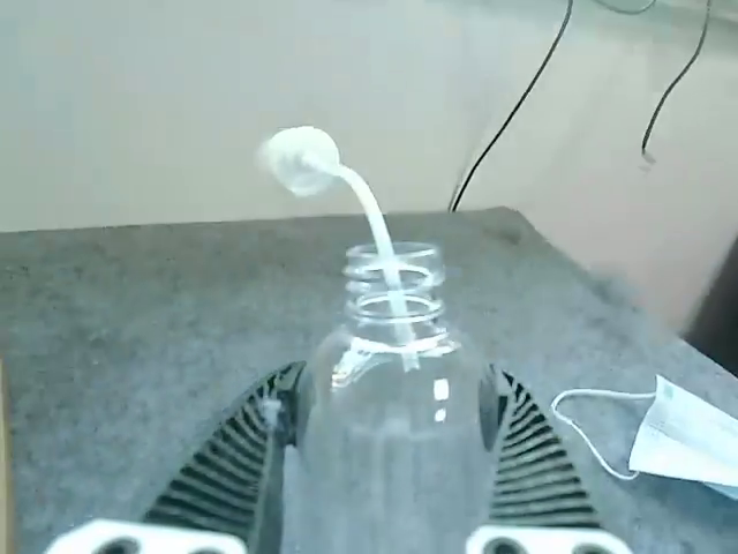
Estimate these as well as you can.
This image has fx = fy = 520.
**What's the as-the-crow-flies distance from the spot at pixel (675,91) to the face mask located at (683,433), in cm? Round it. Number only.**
48

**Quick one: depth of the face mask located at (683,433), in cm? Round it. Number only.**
34

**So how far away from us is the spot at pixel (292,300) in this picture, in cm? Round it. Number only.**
39

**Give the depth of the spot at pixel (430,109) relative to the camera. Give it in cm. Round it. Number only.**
52

